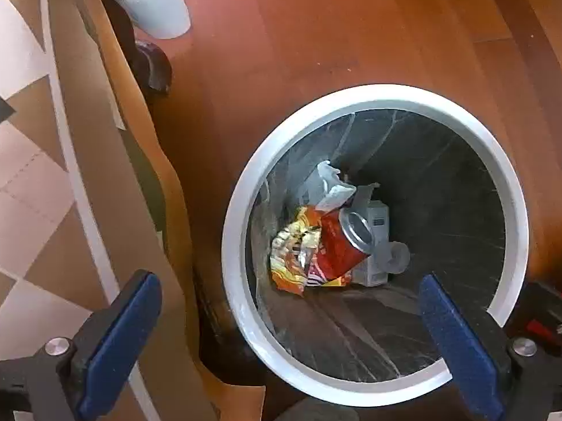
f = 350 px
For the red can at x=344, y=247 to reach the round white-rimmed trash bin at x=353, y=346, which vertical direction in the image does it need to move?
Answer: down
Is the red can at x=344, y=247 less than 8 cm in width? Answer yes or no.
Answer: yes
